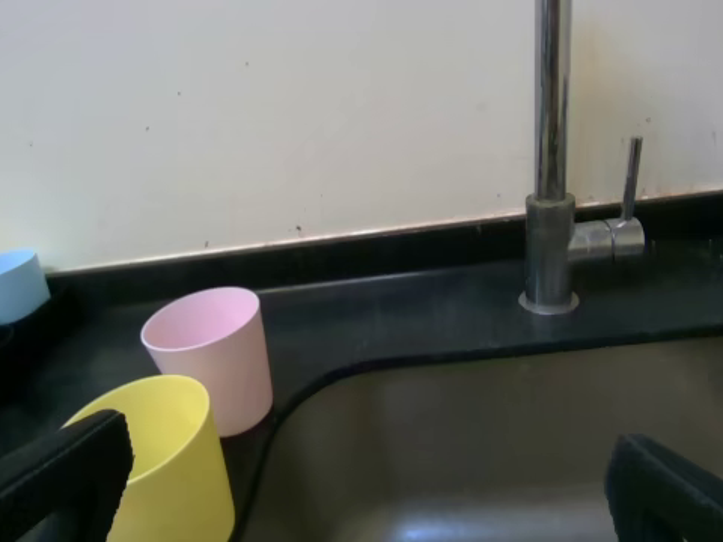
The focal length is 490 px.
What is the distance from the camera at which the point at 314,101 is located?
17.88 inches

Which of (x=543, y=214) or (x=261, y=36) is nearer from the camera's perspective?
(x=543, y=214)

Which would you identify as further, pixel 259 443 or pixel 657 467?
pixel 259 443

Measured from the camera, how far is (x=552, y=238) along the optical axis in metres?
0.382

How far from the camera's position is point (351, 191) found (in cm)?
48.8

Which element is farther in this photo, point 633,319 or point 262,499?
point 633,319

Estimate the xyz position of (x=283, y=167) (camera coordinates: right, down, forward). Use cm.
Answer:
(-7.5, -10.0, 48.1)

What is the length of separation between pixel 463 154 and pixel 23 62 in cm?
41.2

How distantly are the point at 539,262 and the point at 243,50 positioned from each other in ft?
1.034

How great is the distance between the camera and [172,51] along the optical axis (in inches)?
17.40

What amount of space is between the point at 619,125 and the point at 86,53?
0.489 m

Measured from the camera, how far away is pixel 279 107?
0.458 m

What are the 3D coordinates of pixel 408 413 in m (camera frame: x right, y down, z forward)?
(0.035, 0.106, 0.365)

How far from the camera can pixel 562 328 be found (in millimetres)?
383

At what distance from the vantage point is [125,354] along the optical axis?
0.459 metres

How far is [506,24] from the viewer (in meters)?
0.419

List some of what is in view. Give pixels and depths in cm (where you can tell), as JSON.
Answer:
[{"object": "pale pink cup", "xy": [208, 354], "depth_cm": 30.6}, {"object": "faucet", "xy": [550, 181], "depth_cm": 36.8}, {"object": "yellow cup", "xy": [161, 453]}]

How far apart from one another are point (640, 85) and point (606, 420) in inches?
11.60
